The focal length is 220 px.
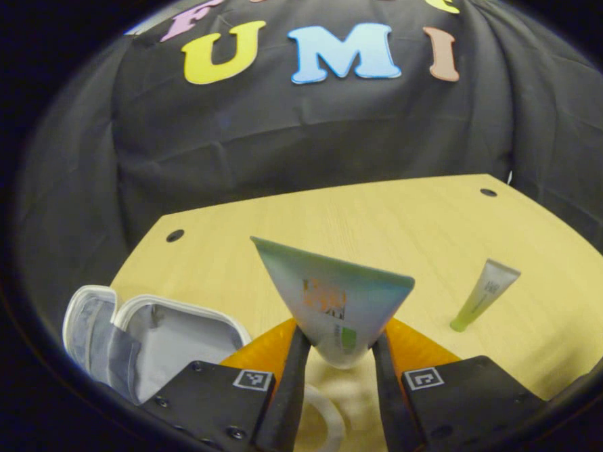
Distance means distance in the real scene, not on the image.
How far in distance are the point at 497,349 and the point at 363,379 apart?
17.3cm

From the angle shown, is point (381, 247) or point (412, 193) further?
point (412, 193)

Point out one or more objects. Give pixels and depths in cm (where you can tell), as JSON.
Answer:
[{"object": "small pale suitcase", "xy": [143, 333]}, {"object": "slim green-tinted tube", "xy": [482, 295], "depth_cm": 15.0}, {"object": "wooden table", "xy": [380, 227], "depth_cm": 42.1}, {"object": "wide skin-care tube", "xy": [332, 300], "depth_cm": 8.0}]

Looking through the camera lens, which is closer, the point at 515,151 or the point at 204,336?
the point at 204,336

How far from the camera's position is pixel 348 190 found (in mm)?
605

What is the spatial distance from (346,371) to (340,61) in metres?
0.970

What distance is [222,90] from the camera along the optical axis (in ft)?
2.188

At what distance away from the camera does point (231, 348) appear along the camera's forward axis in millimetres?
227

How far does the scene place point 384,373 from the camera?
0.071m

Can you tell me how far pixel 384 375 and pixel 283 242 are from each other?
381 mm

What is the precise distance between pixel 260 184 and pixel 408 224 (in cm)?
60.6

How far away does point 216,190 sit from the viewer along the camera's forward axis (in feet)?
2.826

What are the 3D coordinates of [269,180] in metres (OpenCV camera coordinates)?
(-0.128, -0.201, 0.826)

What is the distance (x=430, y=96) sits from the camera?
0.590 meters

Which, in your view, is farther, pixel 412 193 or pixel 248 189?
pixel 248 189

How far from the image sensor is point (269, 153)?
779mm

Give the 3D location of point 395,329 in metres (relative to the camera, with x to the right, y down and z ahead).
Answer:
(0.055, 0.074, 0.111)

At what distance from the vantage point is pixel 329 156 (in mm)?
766
